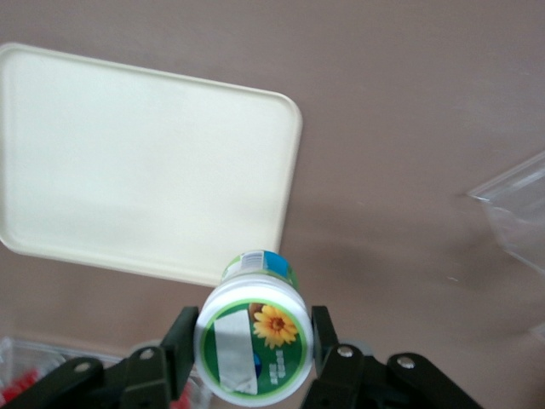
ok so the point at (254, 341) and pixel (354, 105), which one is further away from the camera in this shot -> pixel (354, 105)
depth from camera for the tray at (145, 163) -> 0.429 metres
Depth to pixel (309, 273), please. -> 0.465 metres
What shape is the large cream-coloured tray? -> Rectangular with rounded corners
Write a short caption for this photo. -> A black gripper holds a small white container with a flower on its label, near a pale tray.
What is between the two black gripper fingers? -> A white container with a green label
